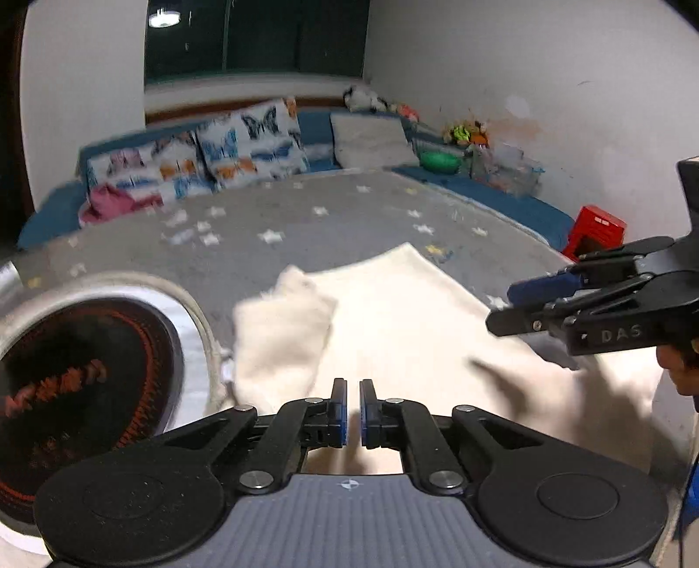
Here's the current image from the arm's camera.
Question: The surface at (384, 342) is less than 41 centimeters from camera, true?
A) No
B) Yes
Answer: B)

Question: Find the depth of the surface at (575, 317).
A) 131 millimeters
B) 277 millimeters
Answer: A)

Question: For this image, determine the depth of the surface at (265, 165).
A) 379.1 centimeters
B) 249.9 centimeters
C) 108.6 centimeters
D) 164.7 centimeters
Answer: D)

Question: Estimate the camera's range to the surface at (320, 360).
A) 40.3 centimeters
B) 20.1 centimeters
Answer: B)

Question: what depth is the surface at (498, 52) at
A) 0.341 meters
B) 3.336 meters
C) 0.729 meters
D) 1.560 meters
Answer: D)

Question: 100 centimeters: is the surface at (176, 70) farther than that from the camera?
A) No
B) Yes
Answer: B)

